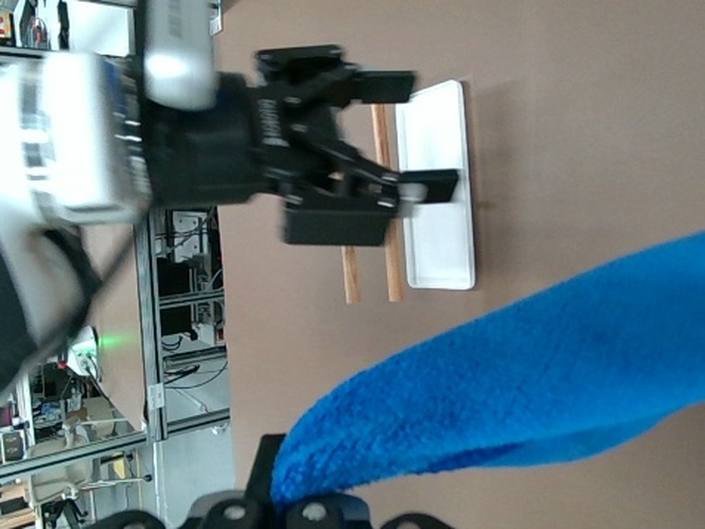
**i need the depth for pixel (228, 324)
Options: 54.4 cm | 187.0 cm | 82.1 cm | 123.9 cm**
123.9 cm

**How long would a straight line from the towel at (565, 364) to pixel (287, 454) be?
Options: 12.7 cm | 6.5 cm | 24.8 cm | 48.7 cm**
6.5 cm

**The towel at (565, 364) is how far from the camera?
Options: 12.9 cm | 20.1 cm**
12.9 cm

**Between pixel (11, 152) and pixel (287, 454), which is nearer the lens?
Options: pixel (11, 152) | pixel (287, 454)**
pixel (287, 454)

